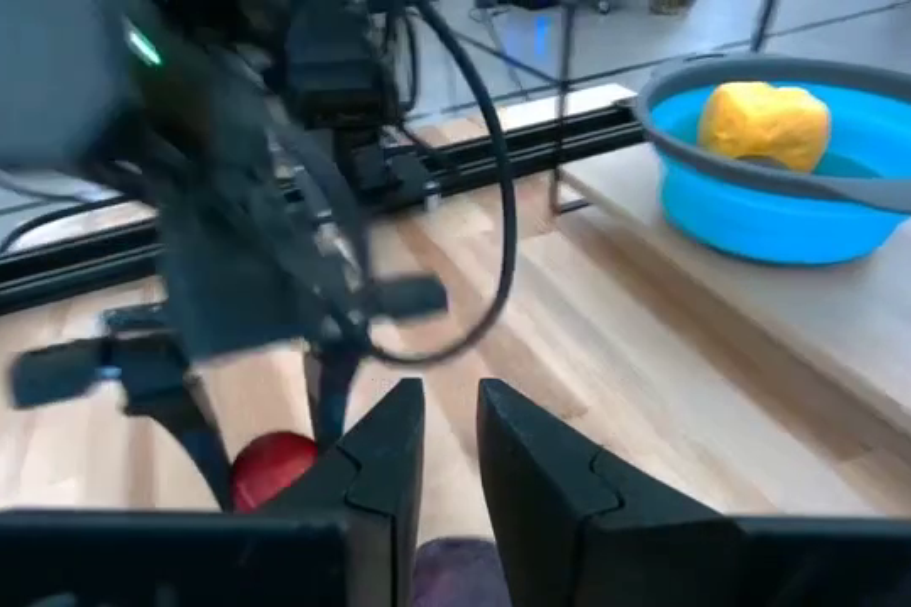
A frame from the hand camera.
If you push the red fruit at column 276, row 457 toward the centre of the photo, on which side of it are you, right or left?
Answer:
left
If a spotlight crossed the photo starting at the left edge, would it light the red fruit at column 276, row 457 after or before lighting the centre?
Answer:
before
